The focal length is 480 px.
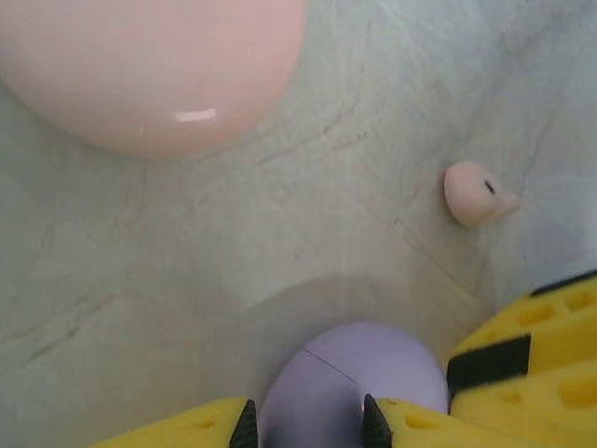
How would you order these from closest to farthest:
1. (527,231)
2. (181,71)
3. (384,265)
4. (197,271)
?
(181,71)
(197,271)
(384,265)
(527,231)

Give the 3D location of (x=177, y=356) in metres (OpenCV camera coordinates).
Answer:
(-0.023, 0.026, 0.092)

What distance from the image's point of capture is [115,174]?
83 mm

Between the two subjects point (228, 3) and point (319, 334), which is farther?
point (319, 334)

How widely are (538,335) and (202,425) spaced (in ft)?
0.284

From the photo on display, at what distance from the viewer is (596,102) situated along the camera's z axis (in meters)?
0.170

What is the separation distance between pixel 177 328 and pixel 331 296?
0.037 metres

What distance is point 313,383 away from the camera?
0.302ft

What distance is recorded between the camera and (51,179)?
0.255ft

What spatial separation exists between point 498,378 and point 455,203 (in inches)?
1.84

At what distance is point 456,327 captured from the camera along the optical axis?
0.139m

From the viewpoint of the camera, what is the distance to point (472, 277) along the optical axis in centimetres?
14.1

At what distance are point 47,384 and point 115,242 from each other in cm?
2.6

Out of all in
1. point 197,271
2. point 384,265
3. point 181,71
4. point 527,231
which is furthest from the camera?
point 527,231

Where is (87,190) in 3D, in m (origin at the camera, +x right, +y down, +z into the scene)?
(-0.035, -0.006, 0.081)

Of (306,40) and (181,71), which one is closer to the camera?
(181,71)

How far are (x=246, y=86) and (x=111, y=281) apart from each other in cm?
4.1

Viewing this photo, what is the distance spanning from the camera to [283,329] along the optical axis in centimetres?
10.5

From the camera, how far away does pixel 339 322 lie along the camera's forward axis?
11.4cm

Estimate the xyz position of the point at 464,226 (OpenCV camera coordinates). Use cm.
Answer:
(4.8, 0.1, 13.6)

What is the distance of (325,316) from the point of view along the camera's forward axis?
11.1 cm

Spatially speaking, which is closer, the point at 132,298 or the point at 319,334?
the point at 132,298

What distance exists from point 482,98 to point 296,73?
62mm
